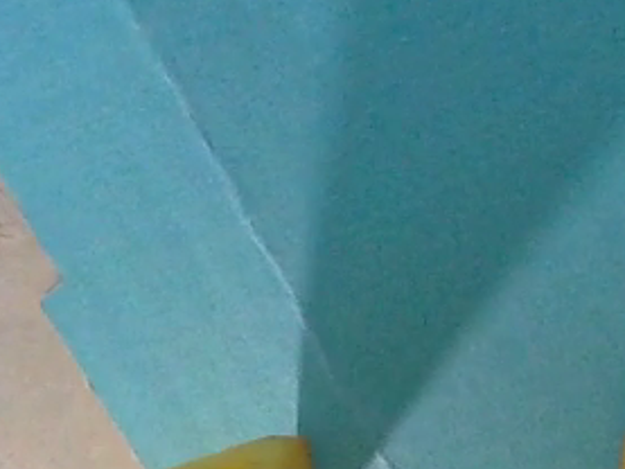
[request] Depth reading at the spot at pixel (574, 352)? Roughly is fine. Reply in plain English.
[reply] It's about 9 centimeters away.
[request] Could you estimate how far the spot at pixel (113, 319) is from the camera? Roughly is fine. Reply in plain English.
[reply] I'd estimate 10 centimeters.
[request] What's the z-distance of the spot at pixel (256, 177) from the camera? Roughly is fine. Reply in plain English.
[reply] The camera is 9 centimeters from the spot at pixel (256, 177).
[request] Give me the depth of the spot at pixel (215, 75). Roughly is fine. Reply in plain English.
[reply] The spot at pixel (215, 75) sits about 8 centimeters away.
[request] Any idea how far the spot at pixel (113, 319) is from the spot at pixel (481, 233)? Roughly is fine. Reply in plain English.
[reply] That's roughly 4 centimeters.
